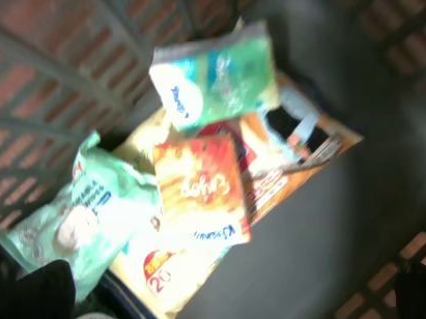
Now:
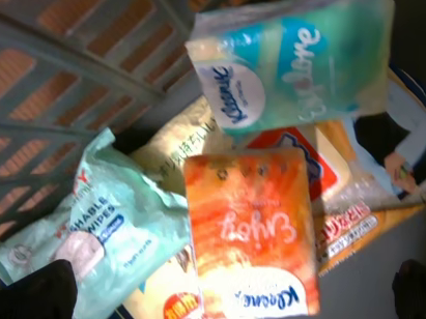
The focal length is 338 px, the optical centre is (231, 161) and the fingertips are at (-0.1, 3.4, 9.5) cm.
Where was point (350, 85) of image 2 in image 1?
[253, 90]
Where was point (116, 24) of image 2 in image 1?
[105, 62]
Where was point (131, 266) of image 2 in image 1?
[117, 230]
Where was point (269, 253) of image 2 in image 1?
[213, 202]
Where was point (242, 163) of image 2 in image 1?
[191, 144]
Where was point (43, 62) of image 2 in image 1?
[61, 86]
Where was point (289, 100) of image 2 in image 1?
[218, 103]
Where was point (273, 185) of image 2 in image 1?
[212, 157]
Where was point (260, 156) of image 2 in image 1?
[203, 140]
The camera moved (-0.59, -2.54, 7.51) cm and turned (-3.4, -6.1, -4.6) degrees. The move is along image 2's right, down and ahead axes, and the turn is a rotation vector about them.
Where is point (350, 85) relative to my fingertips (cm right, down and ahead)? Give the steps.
Match in image 1: (253, 90)
Lens distortion: small
Corrected for the turn = (253, 90) rotated by (3.4, 6.1, 4.6) degrees = (297, 71)
Parallax in x = 297 - 350 = -53 px
Pixels from centre = 297 - 231 = 66 px
Depth = (focal length * move right - pixels from centre * move ahead) / parallax = (338 * (-0.59) - 66 * 7.51) / (-53) = (-199.42 - 495.66) / (-53) = -695.08 / (-53) = 13.1 cm
Right of the camera = (x - centre x) * depth / focal length = (350 - 231) * 13.1 / 338 = 4.6 cm
Down from the camera = (y - centre y) * depth / focal length = (85 - 161) * 13.1 / 338 = -2.9 cm
Offset = (right, down, depth) - fingertips = (4.6, -2.9, 13.1) - (-0.1, 3.4, 9.5) = (4.7, -6.3, 3.6) cm
Is that point where the fingertips would close? no
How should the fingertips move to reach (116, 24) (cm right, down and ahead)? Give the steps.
Match in image 1: (105, 62)
Lens distortion: small
Corrected for the turn = (105, 62) rotated by (3.4, 6.1, 4.6) degrees = (151, 35)
Parallax in x = 151 - 116 = 35 px
Pixels from centre = 151 - 231 = -80 px
Depth = (focal length * move right - pixels from centre * move ahead) / parallax = (338 * (-0.59) - (-80) * 7.51) / 35 = (-199.42 - (-600.8)) / 35 = 401.38 / 35 = 11.5 cm
Right of the camera = (x - centre x) * depth / focal length = (116 - 231) * 11.5 / 338 = -3.9 cm
Down from the camera = (y - centre y) * depth / focal length = (24 - 161) * 11.5 / 338 = -4.7 cm
Offset = (right, down, depth) - fingertips = (-3.9, -4.7, 11.5) - (-0.1, 3.4, 9.5) = (-3.8, -8.1, 2.0) cm
Is that point where the fingertips would close? no
